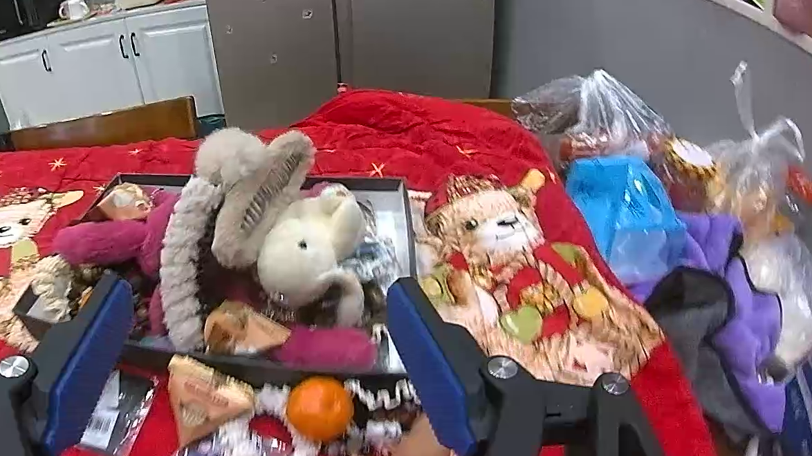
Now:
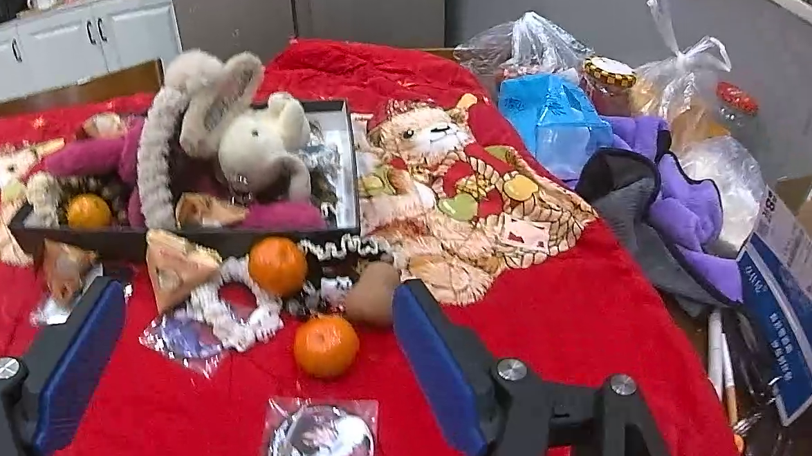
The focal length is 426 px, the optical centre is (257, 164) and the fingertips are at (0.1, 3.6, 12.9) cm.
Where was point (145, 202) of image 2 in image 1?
[169, 313]
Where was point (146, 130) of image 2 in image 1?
[172, 228]
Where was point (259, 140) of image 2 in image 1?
[307, 254]
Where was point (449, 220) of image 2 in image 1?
[511, 342]
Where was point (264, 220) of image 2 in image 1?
[307, 350]
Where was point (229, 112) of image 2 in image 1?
[272, 206]
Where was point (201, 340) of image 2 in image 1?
out of view
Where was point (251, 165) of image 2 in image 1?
[296, 286]
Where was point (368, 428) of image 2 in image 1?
out of view
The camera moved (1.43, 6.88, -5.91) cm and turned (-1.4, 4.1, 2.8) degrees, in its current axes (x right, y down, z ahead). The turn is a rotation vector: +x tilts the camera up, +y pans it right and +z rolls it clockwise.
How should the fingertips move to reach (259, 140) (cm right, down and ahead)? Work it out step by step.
Same point in image 1: (307, 254)
Lens distortion: small
Without the rotation = (307, 254) rotated by (1.4, -4.1, -2.8) degrees = (280, 241)
Disparity in y = 241 - 140 = 101 px
Pixels from centre = 241 - 164 = 77 px
Depth = (focal length * move down - pixels from centre * move ahead) / disparity = (426 * 6.88 - 77 * (-5.91)) / 101 = (2930.88 - (-455.07)) / 101 = 3385.95 / 101 = 33.5 cm
Right of the camera = (x - centre x) * depth / focal length = (259 - 257) * 33.5 / 426 = 0.2 cm
Down from the camera = (y - centre y) * depth / focal length = (140 - 164) * 33.5 / 426 = -1.9 cm
From the fingertips = (right, down, depth) - fingertips = (0.2, -1.9, 33.5) - (0.1, 3.6, 12.9) = (0.1, -5.5, 20.6) cm
Between the fingers? no
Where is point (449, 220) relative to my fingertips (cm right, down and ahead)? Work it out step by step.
Same point in image 1: (511, 342)
Lens distortion: too large to triangulate
Estimated depth: about 32.8 cm
Right of the camera: about 16.0 cm
Down from the camera: about 4.7 cm
From the fingertips = (right, down, depth) - fingertips = (16.0, 4.7, 32.8) - (0.1, 3.6, 12.9) = (15.9, 1.1, 19.9) cm
Between the fingers? no
